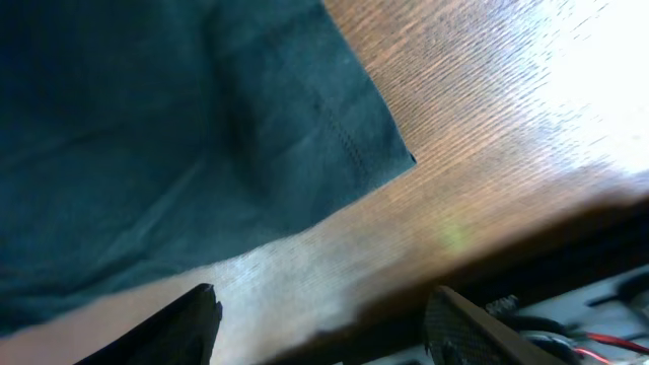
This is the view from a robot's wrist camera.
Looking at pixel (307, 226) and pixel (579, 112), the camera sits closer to pixel (579, 112).
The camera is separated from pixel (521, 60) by 12 cm.
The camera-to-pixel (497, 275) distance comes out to 19 cm.
